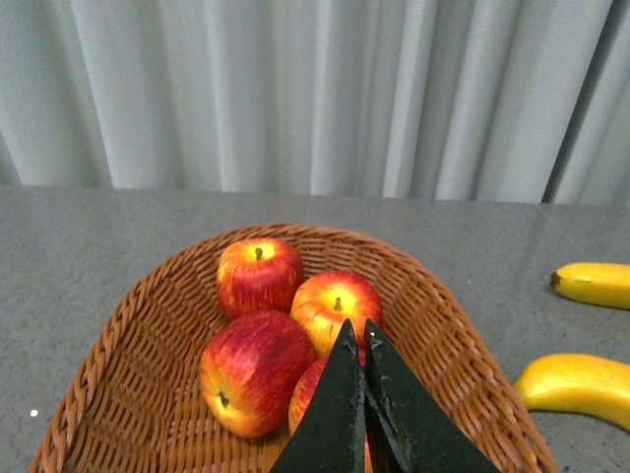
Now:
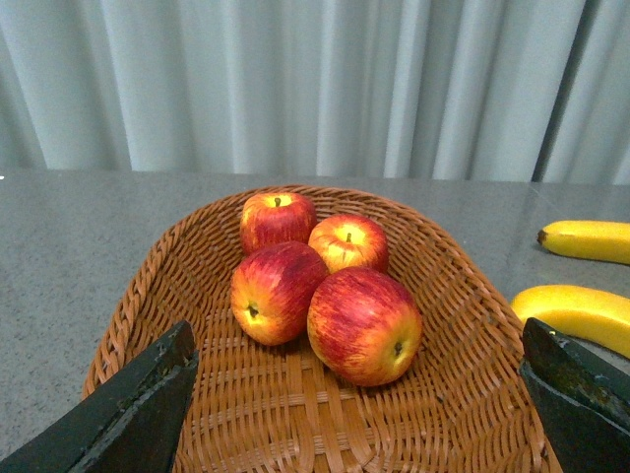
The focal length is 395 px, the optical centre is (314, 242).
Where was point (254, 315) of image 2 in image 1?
[225, 405]
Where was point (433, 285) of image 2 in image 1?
[433, 357]
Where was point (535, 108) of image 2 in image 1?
[549, 125]
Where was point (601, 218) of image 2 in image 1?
[618, 249]
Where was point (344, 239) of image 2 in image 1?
[332, 307]
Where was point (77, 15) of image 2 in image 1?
[47, 19]
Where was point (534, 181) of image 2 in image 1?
[544, 202]
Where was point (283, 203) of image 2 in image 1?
[264, 255]
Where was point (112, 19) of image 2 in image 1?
[84, 26]
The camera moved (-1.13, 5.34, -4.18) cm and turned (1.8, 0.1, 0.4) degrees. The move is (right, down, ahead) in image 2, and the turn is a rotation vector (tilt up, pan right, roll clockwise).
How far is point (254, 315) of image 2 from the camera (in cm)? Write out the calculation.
Match in image 1: (225, 405)
Lens distortion: small
Corrected for the turn = (225, 405) rotated by (-1.8, -0.1, -0.4) degrees = (224, 420)
Shift in y = 420 - 315 = 105 px
Pixels from centre = 420 - 242 = 178 px
Depth = (focal length * move down - pixels from centre * move ahead) / shift = (395 * 5.34 - 178 * (-4.18)) / 105 = (2109.3 - (-744.04)) / 105 = 2853.34 / 105 = 27.2 cm
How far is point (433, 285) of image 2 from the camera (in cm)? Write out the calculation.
Match in image 1: (433, 357)
Lens distortion: small
Corrected for the turn = (433, 357) rotated by (-1.8, -0.1, -0.4) degrees = (434, 370)
Shift in y = 370 - 285 = 85 px
Pixels from centre = 370 - 242 = 128 px
Depth = (focal length * move down - pixels from centre * move ahead) / shift = (395 * 5.34 - 128 * (-4.18)) / 85 = (2109.3 - (-535.04)) / 85 = 2644.34 / 85 = 31.1 cm
